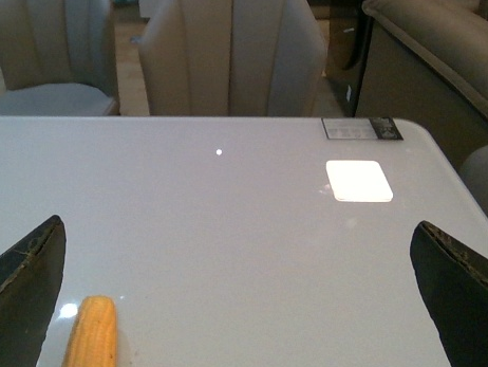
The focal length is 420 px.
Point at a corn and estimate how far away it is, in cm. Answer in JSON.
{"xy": [90, 346], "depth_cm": 37.8}
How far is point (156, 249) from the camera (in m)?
0.551
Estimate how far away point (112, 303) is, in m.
0.434
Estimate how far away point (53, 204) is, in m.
0.629
